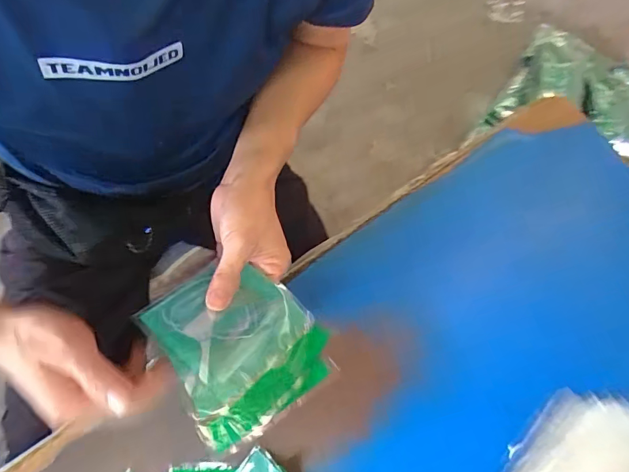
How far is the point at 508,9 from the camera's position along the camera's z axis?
56.45 inches

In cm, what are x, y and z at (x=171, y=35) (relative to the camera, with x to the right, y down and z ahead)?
(-9.3, -13.1, 26.3)

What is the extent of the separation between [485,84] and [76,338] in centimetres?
142.3

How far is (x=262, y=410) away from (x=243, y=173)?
203 millimetres

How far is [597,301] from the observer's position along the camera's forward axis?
1.573 feet

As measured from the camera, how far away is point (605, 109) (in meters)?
1.31

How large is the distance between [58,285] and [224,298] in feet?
1.01

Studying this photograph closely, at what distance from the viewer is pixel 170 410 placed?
15.62 inches

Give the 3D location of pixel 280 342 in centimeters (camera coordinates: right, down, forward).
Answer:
(-2.8, 8.8, 33.4)

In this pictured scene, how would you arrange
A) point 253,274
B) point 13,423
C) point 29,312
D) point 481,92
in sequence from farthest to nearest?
point 481,92
point 13,423
point 253,274
point 29,312

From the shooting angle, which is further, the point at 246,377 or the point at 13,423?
the point at 13,423

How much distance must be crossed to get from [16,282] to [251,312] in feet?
1.21

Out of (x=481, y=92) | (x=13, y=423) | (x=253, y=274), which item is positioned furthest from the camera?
(x=481, y=92)

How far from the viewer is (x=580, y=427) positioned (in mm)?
390

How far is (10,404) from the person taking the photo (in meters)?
0.47

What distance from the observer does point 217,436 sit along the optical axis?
287 mm

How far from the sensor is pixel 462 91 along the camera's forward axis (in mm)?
1386

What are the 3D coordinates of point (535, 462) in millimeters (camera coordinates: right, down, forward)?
(209, 215, 382)

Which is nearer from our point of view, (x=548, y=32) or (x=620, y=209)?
(x=620, y=209)

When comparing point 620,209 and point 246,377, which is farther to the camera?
point 620,209

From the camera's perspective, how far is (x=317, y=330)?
0.35 meters

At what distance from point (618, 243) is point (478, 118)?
949mm

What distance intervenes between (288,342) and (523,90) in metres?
1.26
